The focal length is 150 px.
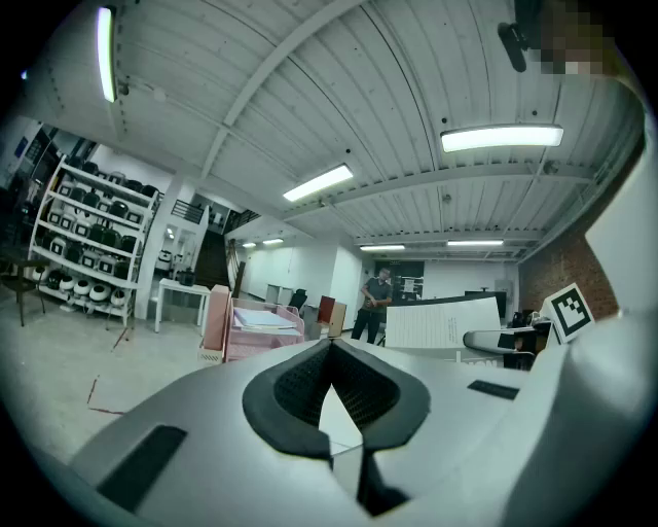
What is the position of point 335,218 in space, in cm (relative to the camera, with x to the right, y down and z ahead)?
(12.2, -107.5, 366.2)

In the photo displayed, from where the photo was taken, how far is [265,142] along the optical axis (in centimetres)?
170.5

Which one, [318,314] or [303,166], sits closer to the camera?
[303,166]

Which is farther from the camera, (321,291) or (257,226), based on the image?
(257,226)

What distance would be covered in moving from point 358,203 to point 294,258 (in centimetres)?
279.1

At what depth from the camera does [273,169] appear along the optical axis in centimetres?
224.0

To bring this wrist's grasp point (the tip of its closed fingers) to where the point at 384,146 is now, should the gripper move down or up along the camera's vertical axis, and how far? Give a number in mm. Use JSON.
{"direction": "up", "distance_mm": 1454}

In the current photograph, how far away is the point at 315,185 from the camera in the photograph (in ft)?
6.307

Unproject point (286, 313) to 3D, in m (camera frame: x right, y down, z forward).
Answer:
(-0.196, 0.223, 0.657)

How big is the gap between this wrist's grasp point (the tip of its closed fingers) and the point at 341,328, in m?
4.150

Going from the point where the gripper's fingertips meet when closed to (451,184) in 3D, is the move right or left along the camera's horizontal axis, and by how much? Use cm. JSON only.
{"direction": "right", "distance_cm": 178.2}

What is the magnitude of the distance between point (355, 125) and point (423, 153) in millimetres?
884

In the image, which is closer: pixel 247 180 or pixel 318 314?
pixel 247 180

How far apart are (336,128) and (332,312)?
3482 mm

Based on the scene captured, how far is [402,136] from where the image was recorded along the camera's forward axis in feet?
4.434

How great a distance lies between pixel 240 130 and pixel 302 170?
1.073 metres

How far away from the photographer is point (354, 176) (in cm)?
217.8

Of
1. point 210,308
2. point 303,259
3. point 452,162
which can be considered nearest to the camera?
point 210,308

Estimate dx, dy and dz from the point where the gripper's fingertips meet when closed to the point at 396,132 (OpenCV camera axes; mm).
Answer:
(708, -1483, 1212)

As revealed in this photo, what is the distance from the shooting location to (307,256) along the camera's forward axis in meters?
4.547

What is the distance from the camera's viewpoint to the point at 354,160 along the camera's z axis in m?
1.852

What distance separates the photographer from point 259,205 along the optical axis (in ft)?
10.684

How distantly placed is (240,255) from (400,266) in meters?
5.681

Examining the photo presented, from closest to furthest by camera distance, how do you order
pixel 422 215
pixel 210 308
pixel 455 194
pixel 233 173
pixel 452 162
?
pixel 210 308
pixel 452 162
pixel 455 194
pixel 233 173
pixel 422 215

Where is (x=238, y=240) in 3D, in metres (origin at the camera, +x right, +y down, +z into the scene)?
(-3.674, -0.907, 5.601)

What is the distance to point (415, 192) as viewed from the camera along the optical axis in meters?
2.212

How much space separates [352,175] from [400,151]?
704 millimetres
